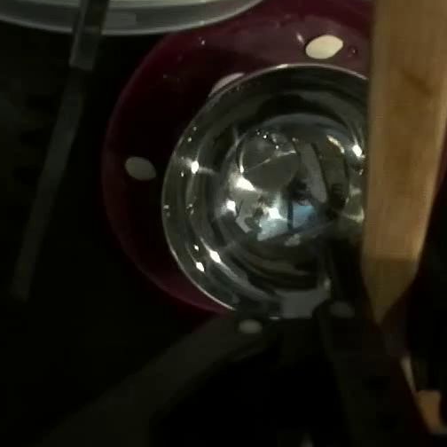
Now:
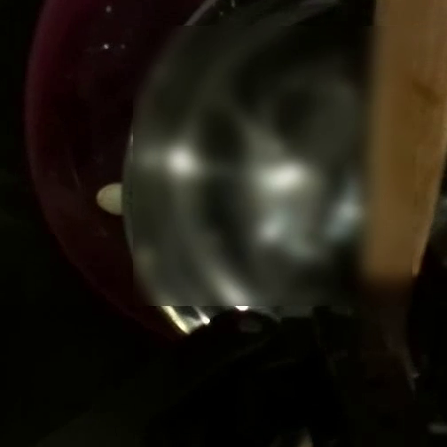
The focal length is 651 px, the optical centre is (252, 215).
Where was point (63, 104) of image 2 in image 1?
[135, 100]
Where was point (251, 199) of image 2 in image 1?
[227, 193]
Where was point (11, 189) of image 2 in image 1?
[77, 139]
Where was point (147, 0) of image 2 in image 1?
[202, 62]
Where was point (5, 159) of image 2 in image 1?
[83, 120]
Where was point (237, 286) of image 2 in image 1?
[205, 230]
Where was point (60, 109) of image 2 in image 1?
[133, 103]
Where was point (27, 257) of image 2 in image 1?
[66, 185]
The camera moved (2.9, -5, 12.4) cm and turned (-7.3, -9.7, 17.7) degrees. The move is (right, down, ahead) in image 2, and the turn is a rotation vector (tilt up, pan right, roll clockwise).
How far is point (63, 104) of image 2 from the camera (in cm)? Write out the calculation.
In image 1: (135, 100)
Lens distortion: small
Corrected for the turn = (135, 100) rotated by (7.3, 9.7, -17.7) degrees = (201, 41)
Parallax in x = 201 − 63 = 138 px
Pixels from centre = 201 − 252 = -51 px
Depth = (focal length × move right − pixels from centre × move ahead) ÷ parallax = (651 × 2.9 − (-51) × 12.4) ÷ 138 = (1887.9 − (-632.4)) ÷ 138 = 2520.3 ÷ 138 = 18.3 cm
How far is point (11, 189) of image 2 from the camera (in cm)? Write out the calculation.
In image 1: (77, 139)
Lens distortion: small
Corrected for the turn = (77, 139) rotated by (7.3, 9.7, -17.7) degrees = (160, 98)
Parallax in x = 160 − 11 = 149 px
Pixels from centre = 160 − 252 = -92 px
Depth = (focal length × move right − pixels from centre × move ahead) ÷ parallax = (651 × 2.9 − (-92) × 12.4) ÷ 149 = (1887.9 − (-1140.8)) ÷ 149 = 3028.7 ÷ 149 = 20.3 cm
